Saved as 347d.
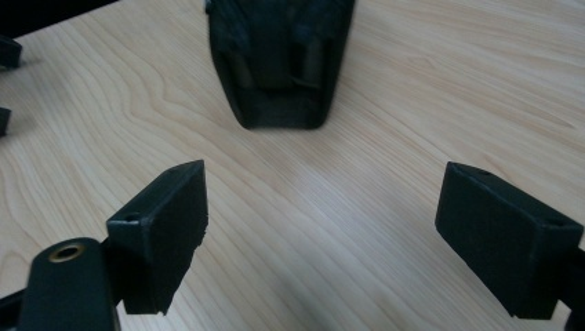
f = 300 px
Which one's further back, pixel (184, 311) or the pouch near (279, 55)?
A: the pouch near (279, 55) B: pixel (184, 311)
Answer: A
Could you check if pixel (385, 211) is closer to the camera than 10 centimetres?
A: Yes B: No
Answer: B
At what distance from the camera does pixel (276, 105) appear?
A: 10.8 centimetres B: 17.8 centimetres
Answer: B
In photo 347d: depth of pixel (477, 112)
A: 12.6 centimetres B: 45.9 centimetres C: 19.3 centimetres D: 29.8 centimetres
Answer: C
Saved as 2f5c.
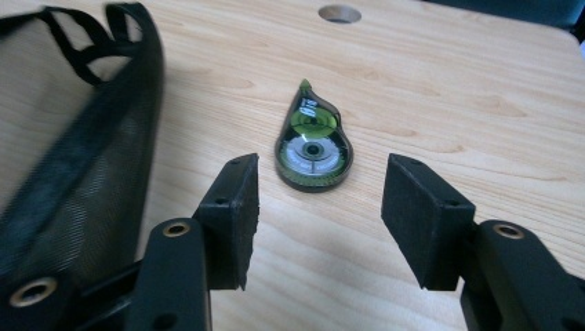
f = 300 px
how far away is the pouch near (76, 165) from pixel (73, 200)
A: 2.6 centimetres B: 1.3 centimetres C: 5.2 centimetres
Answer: B
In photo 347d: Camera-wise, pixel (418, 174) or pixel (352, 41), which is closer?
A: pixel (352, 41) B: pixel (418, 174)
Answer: B
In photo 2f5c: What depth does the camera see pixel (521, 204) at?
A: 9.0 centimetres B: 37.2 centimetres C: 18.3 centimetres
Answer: C
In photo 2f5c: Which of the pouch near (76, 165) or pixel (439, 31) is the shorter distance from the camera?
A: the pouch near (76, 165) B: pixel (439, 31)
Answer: A
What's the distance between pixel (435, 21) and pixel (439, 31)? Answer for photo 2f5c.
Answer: 2.4 centimetres
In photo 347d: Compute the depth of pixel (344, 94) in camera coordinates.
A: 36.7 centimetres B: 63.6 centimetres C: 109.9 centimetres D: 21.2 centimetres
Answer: D
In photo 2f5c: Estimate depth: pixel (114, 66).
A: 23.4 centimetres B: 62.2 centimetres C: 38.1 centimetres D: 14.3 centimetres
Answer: A
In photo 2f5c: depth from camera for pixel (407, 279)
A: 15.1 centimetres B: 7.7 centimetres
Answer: A
